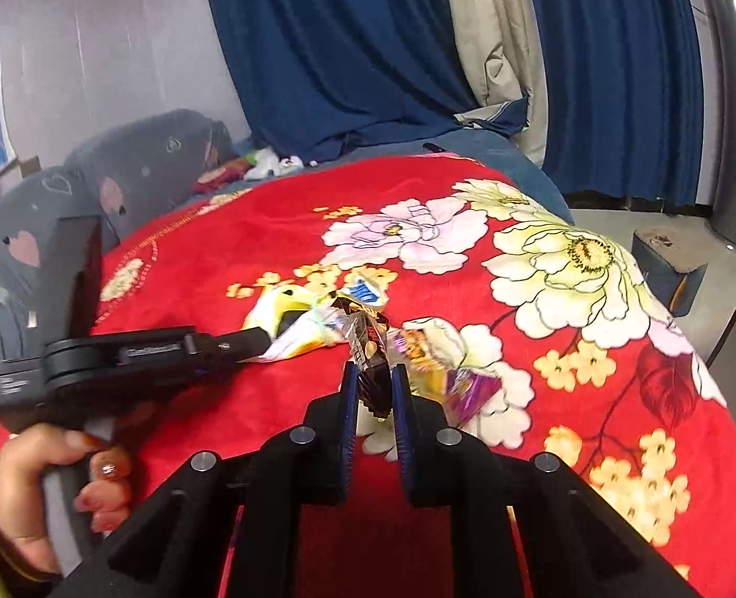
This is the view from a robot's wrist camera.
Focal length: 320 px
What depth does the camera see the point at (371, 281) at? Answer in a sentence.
The depth is 25.8 cm.
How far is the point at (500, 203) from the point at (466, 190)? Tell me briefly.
Close to 5.9 cm.
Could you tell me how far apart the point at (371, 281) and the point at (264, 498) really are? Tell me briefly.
Roughly 21.1 cm in a straight line.
